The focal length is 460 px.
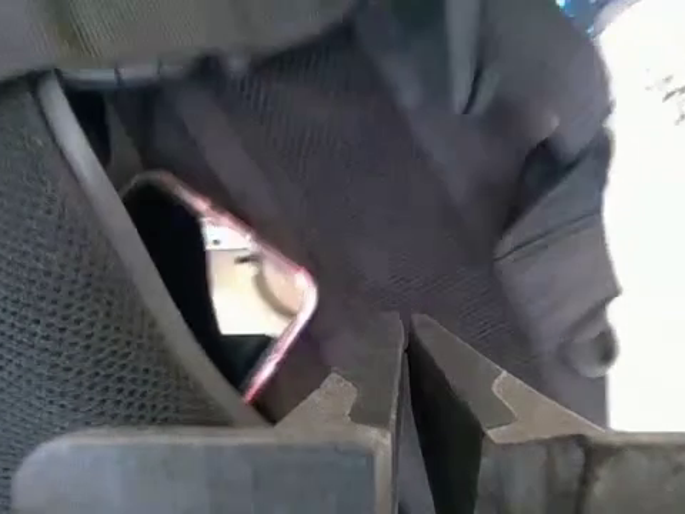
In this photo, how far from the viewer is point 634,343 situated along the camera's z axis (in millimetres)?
1840

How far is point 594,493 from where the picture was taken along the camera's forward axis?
0.116 feet

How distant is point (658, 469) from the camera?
0.108 ft

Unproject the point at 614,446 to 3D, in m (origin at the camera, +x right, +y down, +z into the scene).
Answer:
(0.020, 0.014, 0.033)

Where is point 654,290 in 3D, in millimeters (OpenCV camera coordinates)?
(1468, 158, 2092)

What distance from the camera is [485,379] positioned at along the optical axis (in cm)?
7.1

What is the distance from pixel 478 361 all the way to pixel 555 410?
1.7cm

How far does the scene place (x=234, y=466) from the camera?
0.111ft

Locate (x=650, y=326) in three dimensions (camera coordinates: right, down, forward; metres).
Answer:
(1.351, 0.304, 1.954)

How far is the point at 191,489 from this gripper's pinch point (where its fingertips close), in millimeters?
79

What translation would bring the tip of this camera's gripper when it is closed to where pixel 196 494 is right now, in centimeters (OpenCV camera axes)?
(-2.7, -0.1, -7.4)

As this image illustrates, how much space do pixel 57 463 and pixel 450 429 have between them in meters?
0.054

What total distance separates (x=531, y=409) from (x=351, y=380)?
26 millimetres

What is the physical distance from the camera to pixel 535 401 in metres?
0.064

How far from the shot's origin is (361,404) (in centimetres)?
6.3

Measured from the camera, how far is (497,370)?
0.243ft

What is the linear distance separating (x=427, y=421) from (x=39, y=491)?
64mm

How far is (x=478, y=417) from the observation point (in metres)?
0.060
